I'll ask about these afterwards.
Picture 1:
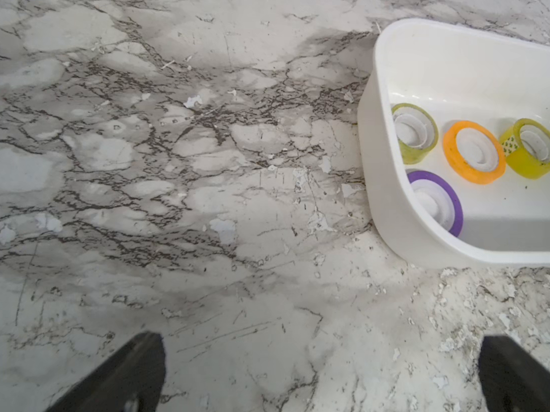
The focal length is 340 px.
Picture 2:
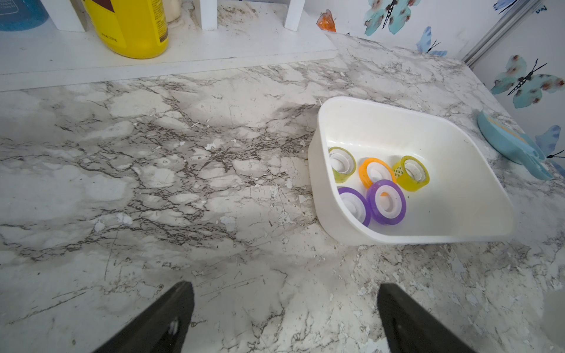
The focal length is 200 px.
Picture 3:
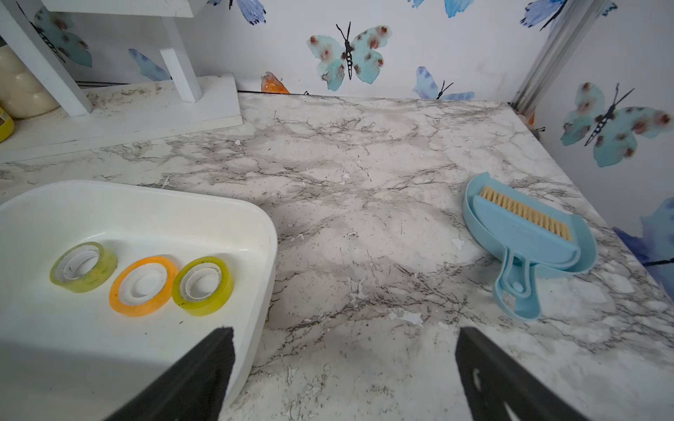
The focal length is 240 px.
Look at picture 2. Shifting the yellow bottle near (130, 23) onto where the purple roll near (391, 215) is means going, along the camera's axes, 29.1 cm to the right, 19.1 cm down and 4.3 cm forward.
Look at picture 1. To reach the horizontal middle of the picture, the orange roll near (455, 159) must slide left.
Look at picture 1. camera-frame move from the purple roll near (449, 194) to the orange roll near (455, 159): 1.1 cm to the right, 2.4 cm up and 1.8 cm forward
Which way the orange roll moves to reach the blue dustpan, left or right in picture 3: right.
